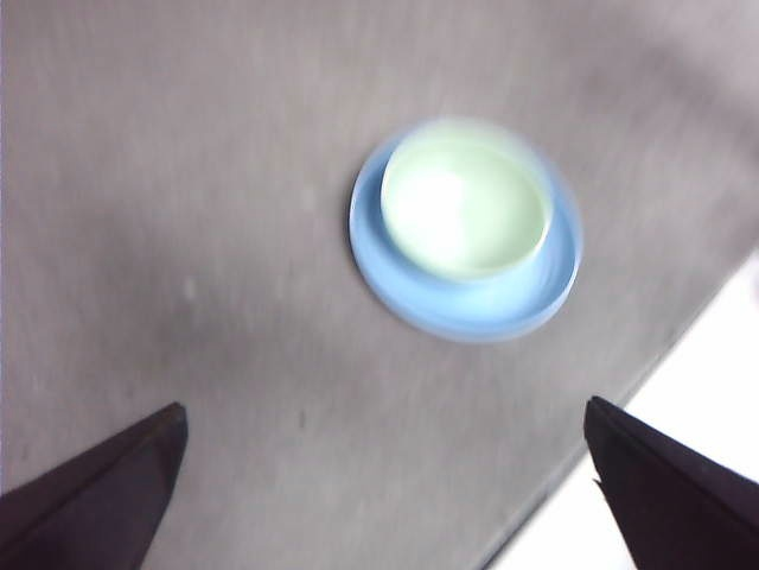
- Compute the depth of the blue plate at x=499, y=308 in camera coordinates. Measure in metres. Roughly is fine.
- 0.46 m
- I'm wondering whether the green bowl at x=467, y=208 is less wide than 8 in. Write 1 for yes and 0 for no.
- 1
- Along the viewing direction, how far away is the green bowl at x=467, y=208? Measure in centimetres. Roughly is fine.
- 51 cm
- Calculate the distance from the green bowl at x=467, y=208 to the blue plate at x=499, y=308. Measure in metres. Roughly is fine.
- 0.11 m
